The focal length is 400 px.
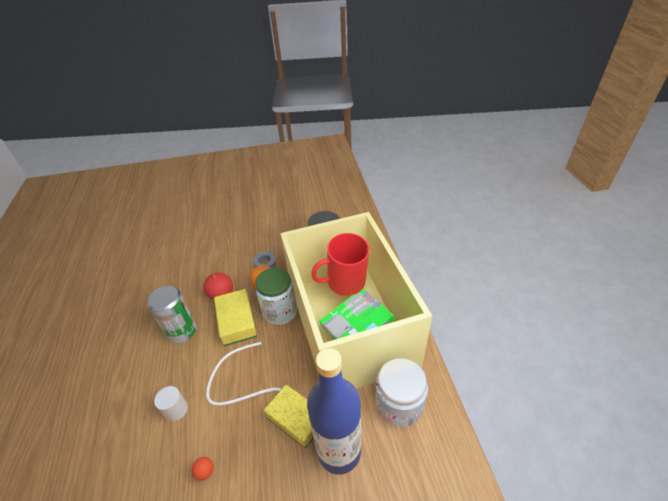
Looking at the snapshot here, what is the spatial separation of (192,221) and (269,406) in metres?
0.645

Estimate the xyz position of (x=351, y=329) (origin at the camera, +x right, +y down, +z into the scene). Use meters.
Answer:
(0.034, 0.156, 0.794)

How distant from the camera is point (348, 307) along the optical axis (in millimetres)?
831

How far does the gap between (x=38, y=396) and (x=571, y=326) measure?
1746 millimetres

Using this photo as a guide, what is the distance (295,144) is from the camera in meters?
1.460

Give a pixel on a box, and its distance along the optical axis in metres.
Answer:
[356,316], 0.813 metres

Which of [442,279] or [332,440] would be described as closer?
[332,440]

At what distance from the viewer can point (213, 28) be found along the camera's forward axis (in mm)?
2532

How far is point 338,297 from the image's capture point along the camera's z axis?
937 mm

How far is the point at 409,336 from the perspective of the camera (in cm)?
70.8

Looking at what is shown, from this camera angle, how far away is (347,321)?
0.809 m

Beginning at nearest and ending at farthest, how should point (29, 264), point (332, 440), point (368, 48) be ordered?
point (332, 440)
point (29, 264)
point (368, 48)

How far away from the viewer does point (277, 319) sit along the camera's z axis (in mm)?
872

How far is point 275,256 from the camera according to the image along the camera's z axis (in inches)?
41.28

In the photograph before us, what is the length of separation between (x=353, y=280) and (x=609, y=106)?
6.460ft

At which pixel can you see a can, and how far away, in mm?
(172, 314), 806 mm

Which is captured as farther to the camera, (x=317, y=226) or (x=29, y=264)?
(x=29, y=264)

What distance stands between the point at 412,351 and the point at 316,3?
2.083m

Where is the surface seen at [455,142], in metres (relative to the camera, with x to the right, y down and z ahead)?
(0.809, -0.720, 2.684)
